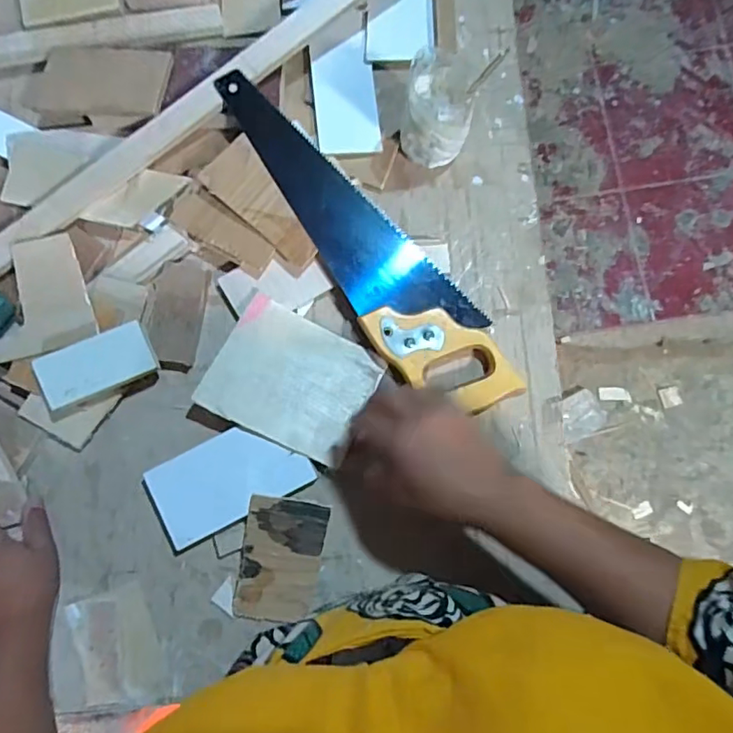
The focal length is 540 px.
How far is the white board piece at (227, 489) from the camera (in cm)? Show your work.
Edge pixels: (165, 534), (307, 458)
Physical span ≈ 15.3 cm
Span in pixels = √((307 − 165)² + (534 − 458)²) = 161 px
Depth = focal length × physical span ÷ span in pixels = 540 × 15.3 ÷ 161 = 51.3 cm
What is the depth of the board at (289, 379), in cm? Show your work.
Edge pixels: (222, 347), (355, 415)
Physical span ≈ 14.3 cm
Span in pixels = √((355 − 222)² + (415 − 347)²) = 149 px
Depth = focal length × physical span ÷ span in pixels = 540 × 14.3 ÷ 149 = 51.8 cm
